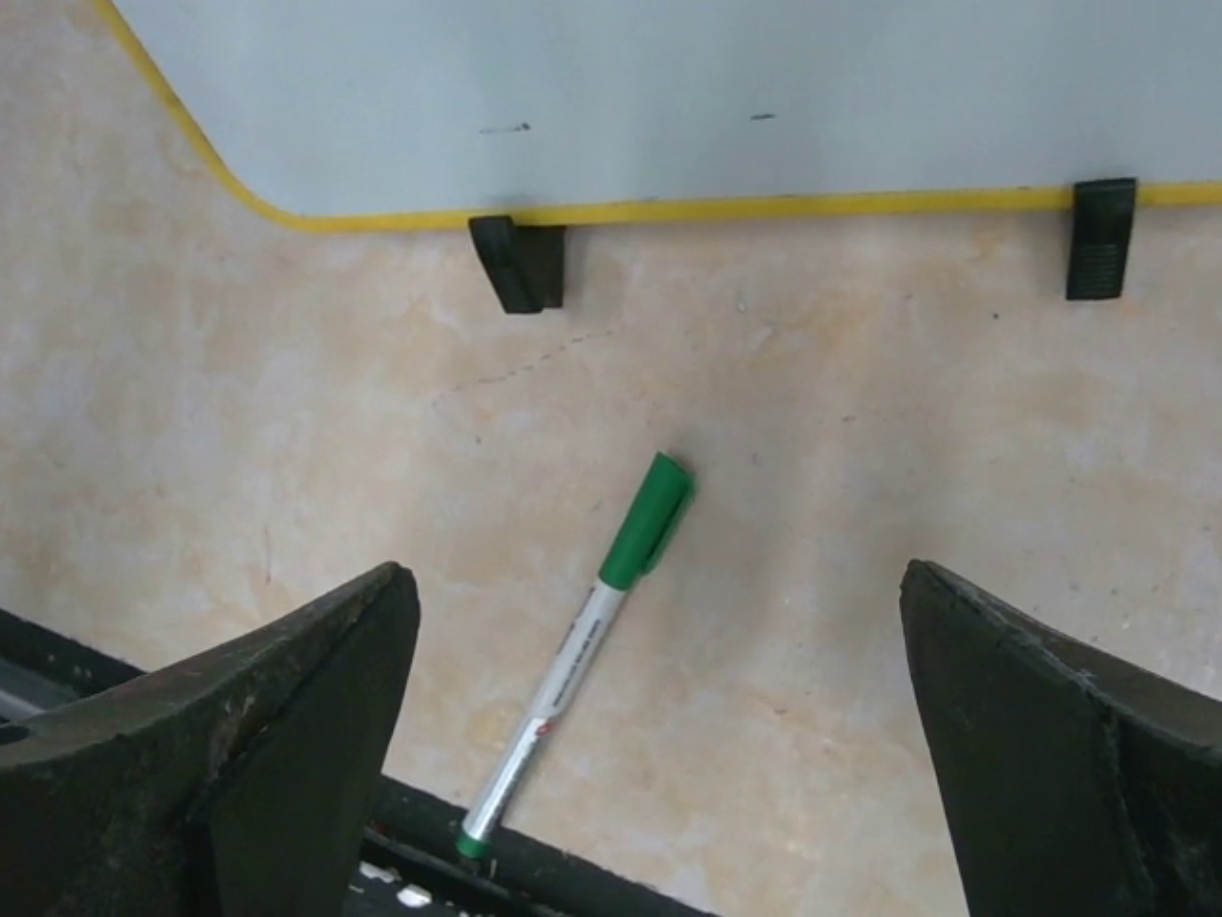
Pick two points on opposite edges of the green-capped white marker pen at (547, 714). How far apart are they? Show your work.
True size ≈ 14.2 cm
Endpoints: (472, 858), (679, 466)
Size in the image = √((679 - 472)² + (858 - 466)²) = 443 px
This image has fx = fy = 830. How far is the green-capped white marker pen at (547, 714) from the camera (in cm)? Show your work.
Depth = focal length · true size / size in the image = 830 · 14.2 / 443 = 26.6 cm
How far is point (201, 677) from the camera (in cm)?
9.0
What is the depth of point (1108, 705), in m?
0.083
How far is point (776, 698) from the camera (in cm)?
23.8
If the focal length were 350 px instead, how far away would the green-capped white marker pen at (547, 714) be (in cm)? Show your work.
Depth = focal length · true size / size in the image = 350 · 14.2 / 443 = 11.2 cm
